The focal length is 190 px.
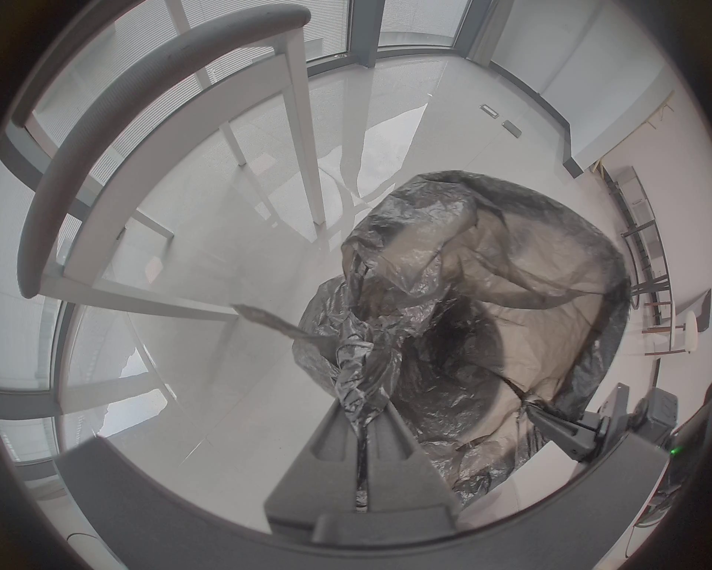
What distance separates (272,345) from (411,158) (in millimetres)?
710

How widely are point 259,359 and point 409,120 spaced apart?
0.982 metres

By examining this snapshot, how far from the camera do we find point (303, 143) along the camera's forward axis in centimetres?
24.5

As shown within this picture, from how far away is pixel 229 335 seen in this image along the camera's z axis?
420 mm

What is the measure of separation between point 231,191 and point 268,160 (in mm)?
156

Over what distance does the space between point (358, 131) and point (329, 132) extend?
0.101m

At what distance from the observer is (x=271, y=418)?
391 mm

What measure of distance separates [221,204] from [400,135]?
2.160ft

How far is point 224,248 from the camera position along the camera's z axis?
1.505 ft

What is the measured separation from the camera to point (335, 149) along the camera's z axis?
1.803 ft

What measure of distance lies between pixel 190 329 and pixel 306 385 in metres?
0.349

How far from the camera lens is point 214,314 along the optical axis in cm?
33.9

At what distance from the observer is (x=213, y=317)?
34.4 centimetres

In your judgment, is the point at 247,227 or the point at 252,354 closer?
the point at 252,354

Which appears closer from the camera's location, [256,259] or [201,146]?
[256,259]

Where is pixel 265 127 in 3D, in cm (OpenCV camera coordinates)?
(-34.1, -60.1, 55.4)

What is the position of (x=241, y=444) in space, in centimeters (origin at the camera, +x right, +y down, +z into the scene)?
(-30.0, 41.6, 36.6)

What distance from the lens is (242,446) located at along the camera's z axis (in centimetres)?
36.6

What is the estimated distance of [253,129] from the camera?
1.803ft

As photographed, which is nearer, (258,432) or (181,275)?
(258,432)

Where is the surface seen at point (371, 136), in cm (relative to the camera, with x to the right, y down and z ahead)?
(5.5, -53.1, 57.5)

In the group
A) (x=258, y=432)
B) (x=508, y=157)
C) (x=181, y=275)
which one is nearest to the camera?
(x=258, y=432)

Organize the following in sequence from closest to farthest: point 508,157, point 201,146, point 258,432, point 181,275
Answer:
1. point 258,432
2. point 181,275
3. point 201,146
4. point 508,157
